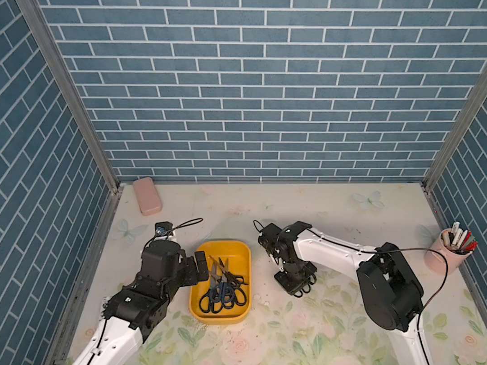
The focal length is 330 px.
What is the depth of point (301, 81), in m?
0.960
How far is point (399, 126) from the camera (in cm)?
108.9
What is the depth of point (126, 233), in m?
1.091
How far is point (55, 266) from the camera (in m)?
0.916
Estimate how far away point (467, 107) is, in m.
1.018
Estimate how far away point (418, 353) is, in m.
0.608
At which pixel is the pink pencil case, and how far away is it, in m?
(148, 197), 1.169 m
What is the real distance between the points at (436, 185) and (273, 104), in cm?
70.1
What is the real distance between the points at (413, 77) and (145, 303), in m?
0.927
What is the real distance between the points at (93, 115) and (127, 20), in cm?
33.9
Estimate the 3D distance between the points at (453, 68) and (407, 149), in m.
0.293
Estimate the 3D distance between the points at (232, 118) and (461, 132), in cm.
74.5
